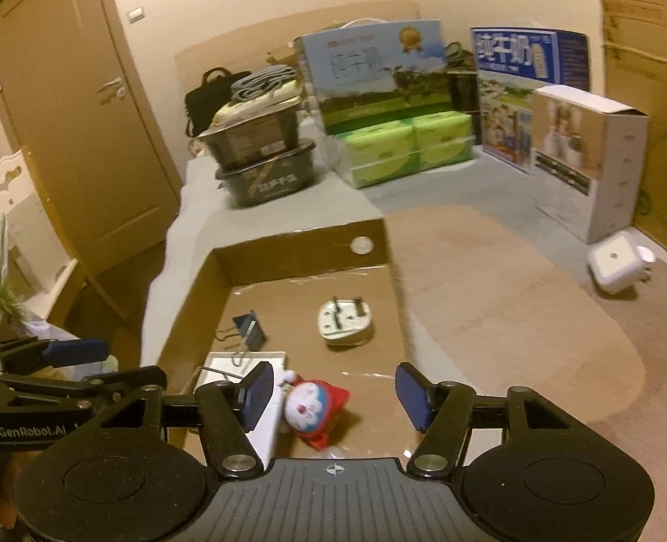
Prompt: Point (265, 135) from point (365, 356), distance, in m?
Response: About 0.450 m, straight-line.

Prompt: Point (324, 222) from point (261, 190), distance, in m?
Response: About 0.179 m, straight-line.

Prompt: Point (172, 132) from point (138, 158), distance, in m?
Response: About 0.242 m, straight-line.

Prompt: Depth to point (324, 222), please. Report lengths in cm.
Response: I'd estimate 51.0 cm.

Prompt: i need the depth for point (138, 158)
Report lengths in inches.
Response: About 58.1 in from the camera.

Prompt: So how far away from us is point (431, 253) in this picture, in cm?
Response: 39.3 cm or so.

